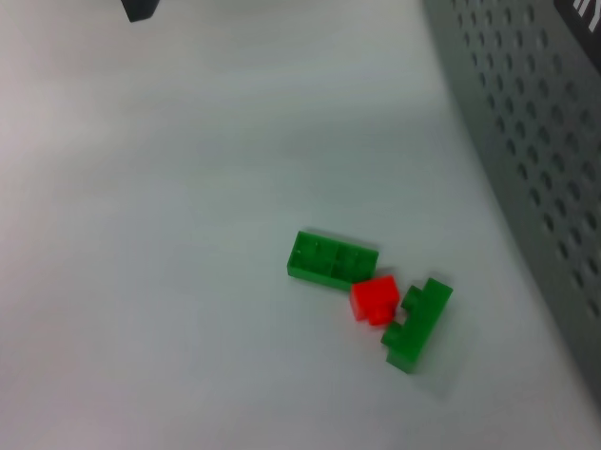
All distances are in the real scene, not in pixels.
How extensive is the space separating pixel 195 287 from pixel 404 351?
82 millimetres

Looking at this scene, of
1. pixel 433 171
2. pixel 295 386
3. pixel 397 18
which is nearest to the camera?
pixel 295 386

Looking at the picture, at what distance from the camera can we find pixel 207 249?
0.746ft

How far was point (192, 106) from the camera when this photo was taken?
260 mm

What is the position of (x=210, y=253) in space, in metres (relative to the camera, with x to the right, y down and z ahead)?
(-0.035, 0.011, 0.227)

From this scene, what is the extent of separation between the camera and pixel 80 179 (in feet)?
0.799

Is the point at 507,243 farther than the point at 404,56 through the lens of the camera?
No

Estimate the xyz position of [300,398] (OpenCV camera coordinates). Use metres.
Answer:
(0.000, 0.060, 0.200)

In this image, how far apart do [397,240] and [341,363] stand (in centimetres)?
5.4

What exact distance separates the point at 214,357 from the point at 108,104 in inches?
5.02

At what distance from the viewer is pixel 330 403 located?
0.654 feet

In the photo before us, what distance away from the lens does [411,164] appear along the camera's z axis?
24.3 cm

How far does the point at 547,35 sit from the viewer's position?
0.162 meters

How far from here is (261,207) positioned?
236mm

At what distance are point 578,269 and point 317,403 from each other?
0.312 ft

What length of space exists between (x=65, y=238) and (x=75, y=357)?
49 mm

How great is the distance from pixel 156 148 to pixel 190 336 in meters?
0.086

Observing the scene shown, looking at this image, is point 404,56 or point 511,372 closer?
point 511,372

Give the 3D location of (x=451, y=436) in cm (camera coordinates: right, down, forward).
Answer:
(5.0, 7.1, 19.3)

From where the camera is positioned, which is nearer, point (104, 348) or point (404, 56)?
point (104, 348)

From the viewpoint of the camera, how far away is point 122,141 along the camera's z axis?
252 mm

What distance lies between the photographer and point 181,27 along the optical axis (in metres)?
0.282

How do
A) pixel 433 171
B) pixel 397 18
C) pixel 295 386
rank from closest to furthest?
pixel 295 386, pixel 433 171, pixel 397 18
